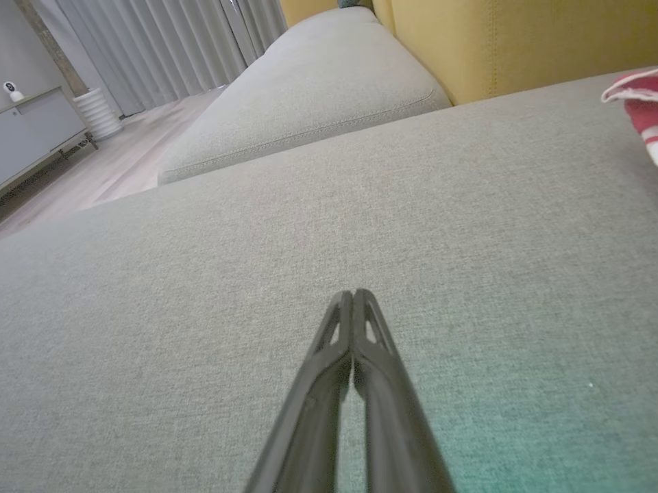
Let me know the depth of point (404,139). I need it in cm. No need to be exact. It's about 31 centimeters away.
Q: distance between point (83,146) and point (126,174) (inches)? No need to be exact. I get 59 inches.
